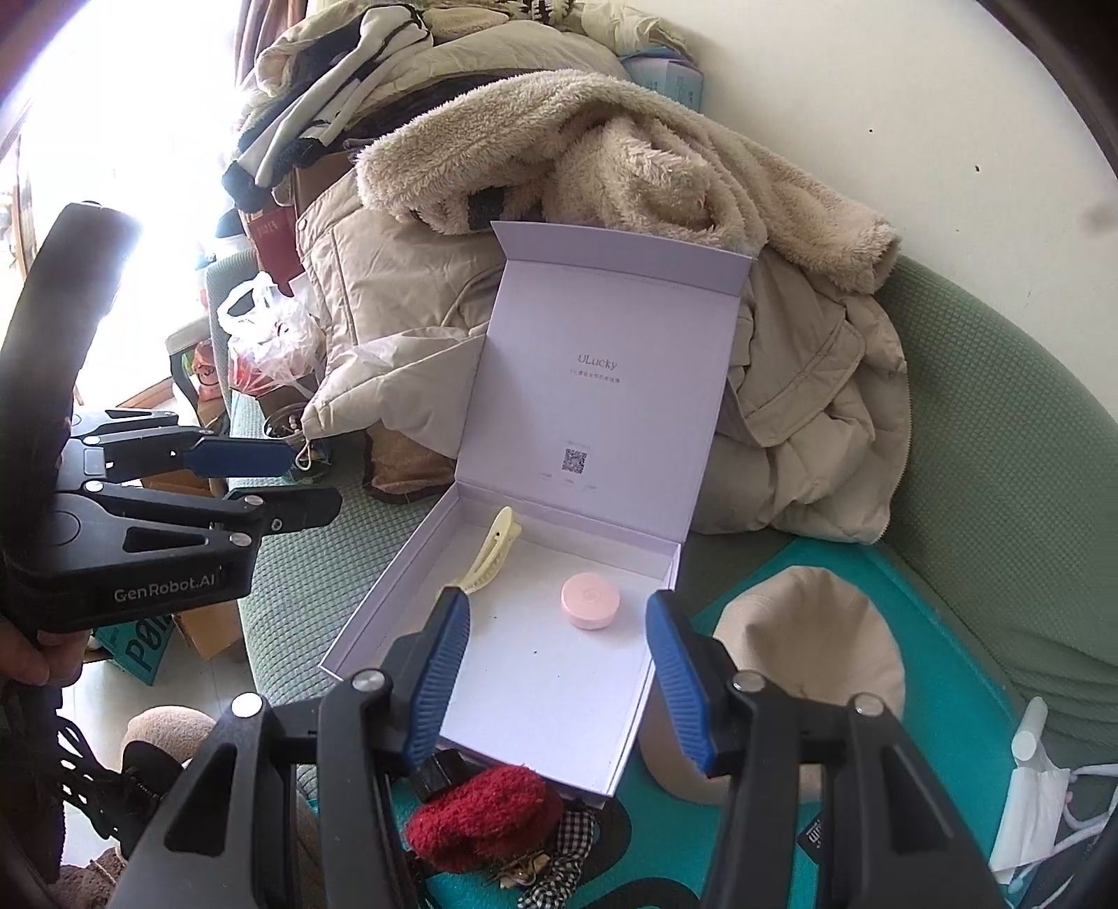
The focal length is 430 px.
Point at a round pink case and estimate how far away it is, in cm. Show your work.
Location: (587, 598)
Endpoints: (564, 585), (613, 617)
Size in pixels = √((613 - 564)² + (617 - 585)²) = 59 px
Physical size ≈ 5.2 cm
Distance = focal length × physical size / size in pixels = 430 × 5.2 / 59 = 37.9 cm
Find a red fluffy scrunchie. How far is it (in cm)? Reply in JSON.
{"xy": [498, 815], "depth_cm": 17.8}
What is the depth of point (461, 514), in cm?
43.7
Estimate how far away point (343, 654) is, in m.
0.288
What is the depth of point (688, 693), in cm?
7.9
